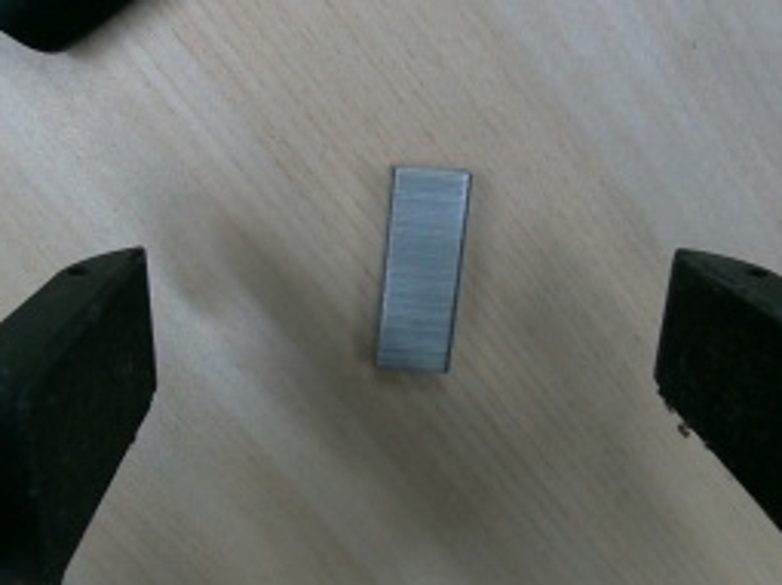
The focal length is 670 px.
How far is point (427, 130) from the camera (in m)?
0.115
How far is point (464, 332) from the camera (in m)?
0.121
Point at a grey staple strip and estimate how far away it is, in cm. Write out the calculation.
Location: (433, 191)
Edges: (414, 367), (433, 169)
Span in the image = sqrt((433 - 414)**2 + (367 - 169)**2) = 199 px
True span ~ 3.5 cm
Depth = focal length * true span / span in the image = 670 * 3.5 / 199 = 11.8 cm
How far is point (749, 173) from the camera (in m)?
0.115
